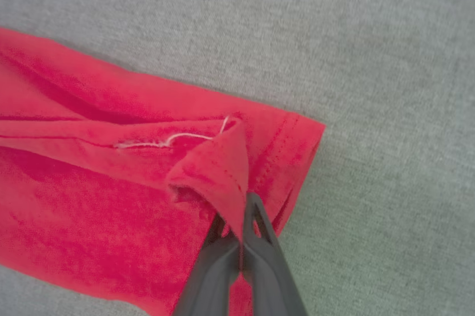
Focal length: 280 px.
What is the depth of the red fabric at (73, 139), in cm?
15.0
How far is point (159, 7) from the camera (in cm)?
15.0
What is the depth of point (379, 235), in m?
0.130
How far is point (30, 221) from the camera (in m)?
0.150
